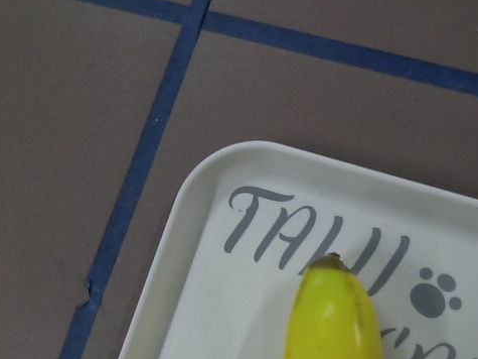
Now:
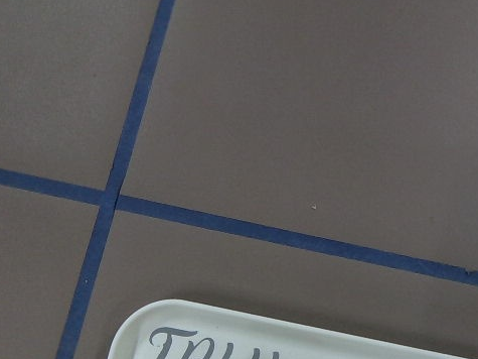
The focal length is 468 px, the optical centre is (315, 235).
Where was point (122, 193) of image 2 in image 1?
[211, 9]
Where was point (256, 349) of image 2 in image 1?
[375, 229]
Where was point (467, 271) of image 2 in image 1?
out of view
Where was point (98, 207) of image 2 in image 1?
[180, 26]
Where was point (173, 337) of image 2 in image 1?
[260, 200]
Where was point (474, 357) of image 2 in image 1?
out of view
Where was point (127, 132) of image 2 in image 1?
out of view
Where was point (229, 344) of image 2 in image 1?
[338, 218]
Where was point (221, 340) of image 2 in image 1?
[327, 211]
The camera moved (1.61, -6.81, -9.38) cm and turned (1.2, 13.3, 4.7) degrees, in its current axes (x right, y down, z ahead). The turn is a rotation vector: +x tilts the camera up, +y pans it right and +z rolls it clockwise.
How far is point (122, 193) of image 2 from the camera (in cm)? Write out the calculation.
Match in image 1: (211, 9)
Lens distortion: small
With the camera's turn undone = (211, 9) rotated by (-1.2, -13.3, -4.7) degrees = (70, 16)
Parallax in y = 16 − 193 = -177 px
Pixels from centre = 16 − 235 = -219 px
Depth = (focal length × move down − pixels from centre × move ahead) / parallax = (468 × (-6.81) − (-219) × (-9.38)) / (-177) = (-3187.08 − 2054.22) / (-177) = -5241.3 / (-177) = 29.6 cm
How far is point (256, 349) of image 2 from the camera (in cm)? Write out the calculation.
Match in image 1: (375, 229)
Lens distortion: small
With the camera's turn undone = (375, 229) rotated by (-1.2, -13.3, -4.7) degrees = (266, 238)
Parallax in y = 238 − 349 = -111 px
Pixels from centre = 238 − 235 = 3 px
Depth = (focal length × move down − pixels from centre × move ahead) / parallax = (468 × (-6.81) − 3 × (-9.38)) / (-111) = (-3187.08 − (-28.14)) / (-111) = -3158.94 / (-111) = 28.5 cm
